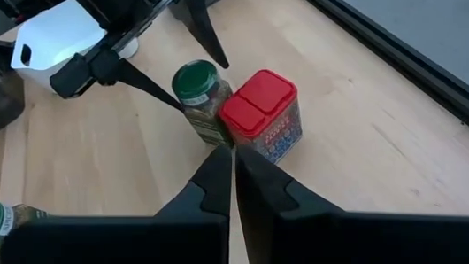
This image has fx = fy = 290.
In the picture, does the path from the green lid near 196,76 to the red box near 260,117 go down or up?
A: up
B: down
B
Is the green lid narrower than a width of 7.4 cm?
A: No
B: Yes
B
